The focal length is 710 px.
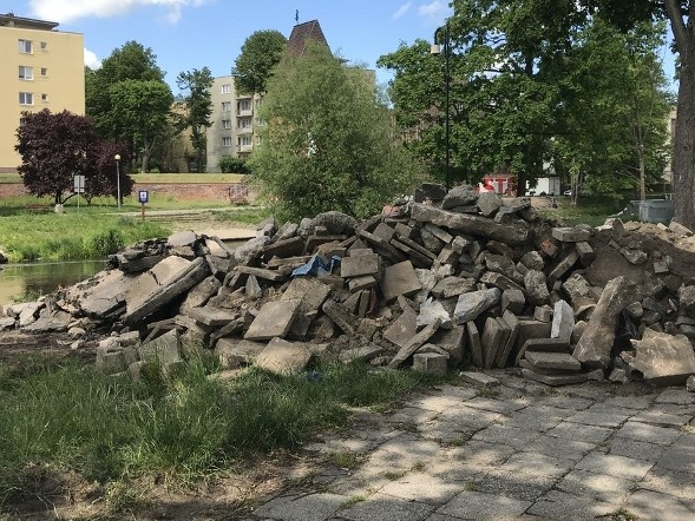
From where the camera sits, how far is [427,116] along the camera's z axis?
3212 cm

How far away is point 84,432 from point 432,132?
27960 mm

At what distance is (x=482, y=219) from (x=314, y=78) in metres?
19.3

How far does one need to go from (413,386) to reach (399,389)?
189 millimetres

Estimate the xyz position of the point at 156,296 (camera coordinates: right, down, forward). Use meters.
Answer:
(-2.53, 0.47, 9.56)

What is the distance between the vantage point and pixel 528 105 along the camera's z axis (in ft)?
95.1

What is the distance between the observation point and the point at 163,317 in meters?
9.77

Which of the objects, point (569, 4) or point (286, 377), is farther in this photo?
point (569, 4)

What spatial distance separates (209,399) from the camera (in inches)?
198

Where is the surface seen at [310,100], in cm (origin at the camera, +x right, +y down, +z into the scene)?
(-136, -599, 2630)

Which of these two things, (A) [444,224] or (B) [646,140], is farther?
(B) [646,140]

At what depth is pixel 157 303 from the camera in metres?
9.54

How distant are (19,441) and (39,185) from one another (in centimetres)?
4430

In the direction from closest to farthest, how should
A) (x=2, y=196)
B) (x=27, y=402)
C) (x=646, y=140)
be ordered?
1. (x=27, y=402)
2. (x=646, y=140)
3. (x=2, y=196)

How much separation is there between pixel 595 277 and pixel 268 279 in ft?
12.7

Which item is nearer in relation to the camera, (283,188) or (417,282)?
(417,282)

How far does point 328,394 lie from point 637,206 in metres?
20.8

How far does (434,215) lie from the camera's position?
8.50 m

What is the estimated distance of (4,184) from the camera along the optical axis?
5042cm

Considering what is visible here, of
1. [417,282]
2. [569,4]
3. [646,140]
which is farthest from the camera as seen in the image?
[646,140]

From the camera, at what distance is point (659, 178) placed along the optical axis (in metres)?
43.5

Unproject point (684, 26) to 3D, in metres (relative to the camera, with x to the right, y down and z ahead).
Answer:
(7.89, -5.47, 15.89)

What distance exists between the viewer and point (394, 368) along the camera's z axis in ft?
22.1
